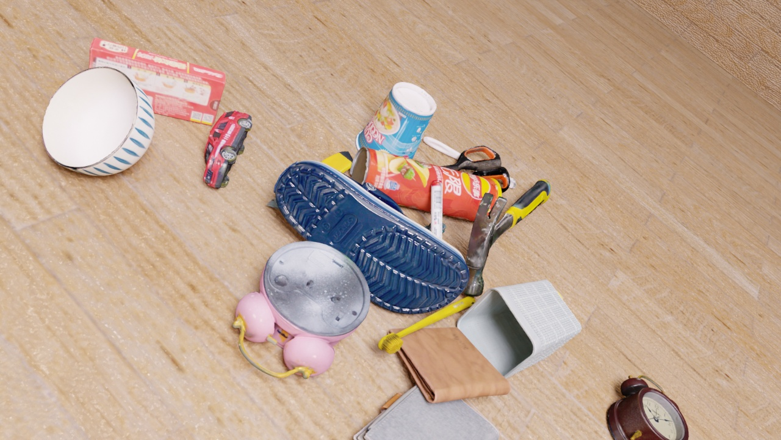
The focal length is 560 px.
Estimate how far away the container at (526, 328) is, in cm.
68.7
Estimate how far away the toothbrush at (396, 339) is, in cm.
65.7
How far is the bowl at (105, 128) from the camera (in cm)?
61.2
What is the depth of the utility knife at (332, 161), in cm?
75.1
